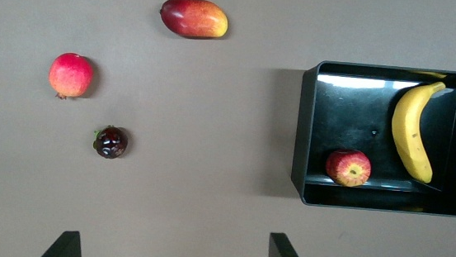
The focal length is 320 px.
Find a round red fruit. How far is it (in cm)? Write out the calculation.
Position in the image: (72, 74)
Edges: (63, 98), (77, 54)
Apparent size = √((77 − 63)² + (98 − 54)²) = 46 px
Physical size ≈ 8.2 cm
Distance from the camera = focal length × physical size / apparent size = 320 × 8.2 / 46 = 57.0 cm
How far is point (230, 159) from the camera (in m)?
0.637
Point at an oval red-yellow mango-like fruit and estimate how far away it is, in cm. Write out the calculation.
Position in the image: (194, 18)
Edges: (162, 18), (228, 18)
Apparent size = 228 − 162 = 66 px
Physical size ≈ 11.7 cm
Distance from the camera = focal length × physical size / apparent size = 320 × 11.7 / 66 = 56.7 cm
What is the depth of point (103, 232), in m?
0.666
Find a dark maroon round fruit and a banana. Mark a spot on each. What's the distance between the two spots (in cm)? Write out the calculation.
Dark maroon round fruit: at (110, 142), depth ≈ 59.1 cm
Banana: at (411, 133), depth ≈ 58.2 cm
Gap in the image plane ≈ 55.3 cm
Depth gap = 59.1 − 58.2 = 0.9 cm
Total distance = √(gap in the image plane² + depth gap²) = √(55.3² + 0.9²) = 55.3 cm
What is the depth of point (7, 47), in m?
0.622
